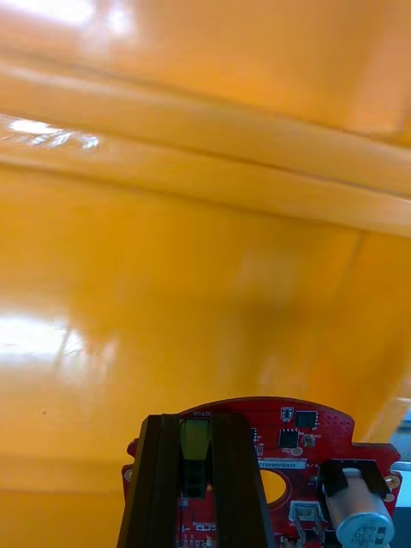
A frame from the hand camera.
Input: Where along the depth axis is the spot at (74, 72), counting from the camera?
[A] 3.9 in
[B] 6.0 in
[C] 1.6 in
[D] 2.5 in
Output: B
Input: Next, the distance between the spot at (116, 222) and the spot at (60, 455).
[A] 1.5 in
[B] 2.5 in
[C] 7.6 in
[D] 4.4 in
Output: C
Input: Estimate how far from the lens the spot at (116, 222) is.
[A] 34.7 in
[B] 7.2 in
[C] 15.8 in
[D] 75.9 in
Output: B
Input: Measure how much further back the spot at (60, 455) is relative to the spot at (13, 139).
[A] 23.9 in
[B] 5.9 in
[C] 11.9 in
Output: B
